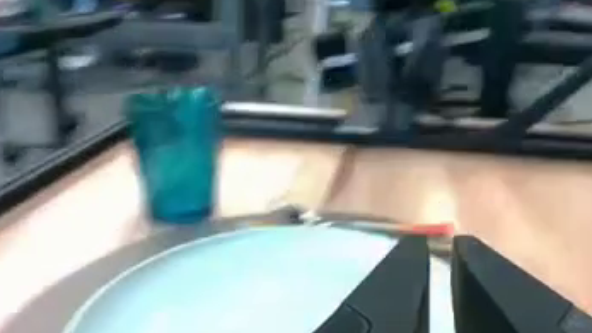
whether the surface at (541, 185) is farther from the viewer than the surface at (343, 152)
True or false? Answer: False
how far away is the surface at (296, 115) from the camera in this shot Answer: 751 mm
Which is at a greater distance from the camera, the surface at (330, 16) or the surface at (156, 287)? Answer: The surface at (330, 16)
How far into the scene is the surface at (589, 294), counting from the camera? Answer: 377 mm
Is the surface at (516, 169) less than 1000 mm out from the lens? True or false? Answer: True
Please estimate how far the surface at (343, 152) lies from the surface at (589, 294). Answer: 345 mm
